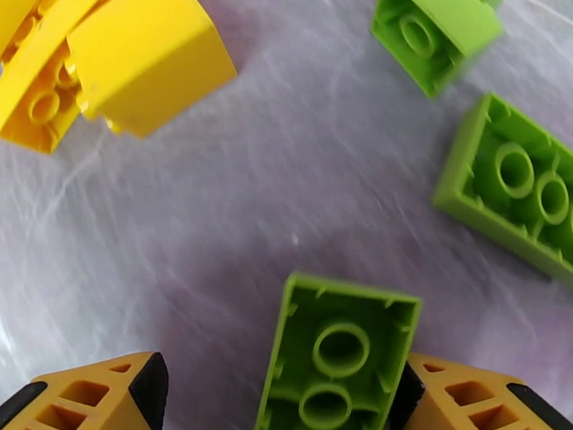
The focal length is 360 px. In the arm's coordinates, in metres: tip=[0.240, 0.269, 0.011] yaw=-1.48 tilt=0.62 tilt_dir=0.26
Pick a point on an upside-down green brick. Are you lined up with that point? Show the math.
Upside-down green brick: at (334, 367)
Going straight down, the gripper lands at: (280, 373)
Gap right in the picture ≈ 0.015 m
Gap up in the picture ≈ 0.007 m
Picture right, in the arm's axes = (cos(yaw), sin(yaw)) = (cos(-1.48), sin(-1.48)) = (0.091, -0.996)
Picture up, in the arm's axes = (-sin(yaw), cos(yaw)) = (0.996, 0.091)
Move = gap right × picture right + gap up × picture up = 0.015 × (0.091, -0.996) + 0.007 × (0.996, 0.091) = (0.008, -0.014) m
Goal = tip + move = (0.240, 0.269) + (0.008, -0.014) = (0.248, 0.255) m
Length of the move = √(0.008² + (-0.014)²) = 0.016 m
Lined up (within 0.02 m)? 0.016 < 0.02, so yes
